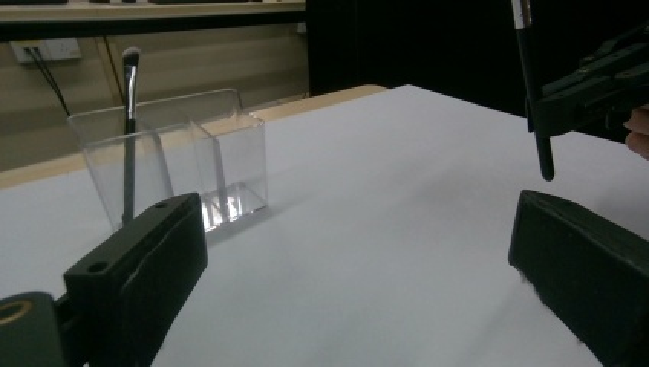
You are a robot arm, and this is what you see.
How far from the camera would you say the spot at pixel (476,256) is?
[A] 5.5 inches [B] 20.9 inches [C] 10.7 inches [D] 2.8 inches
C
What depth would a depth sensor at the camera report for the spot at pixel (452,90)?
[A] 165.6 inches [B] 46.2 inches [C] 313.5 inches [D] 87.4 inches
B
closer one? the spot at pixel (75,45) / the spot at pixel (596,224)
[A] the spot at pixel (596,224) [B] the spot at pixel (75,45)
A
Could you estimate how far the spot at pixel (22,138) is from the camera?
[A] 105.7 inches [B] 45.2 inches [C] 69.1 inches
B
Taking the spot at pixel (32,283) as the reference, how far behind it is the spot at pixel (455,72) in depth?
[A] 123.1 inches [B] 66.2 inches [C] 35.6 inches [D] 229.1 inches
C
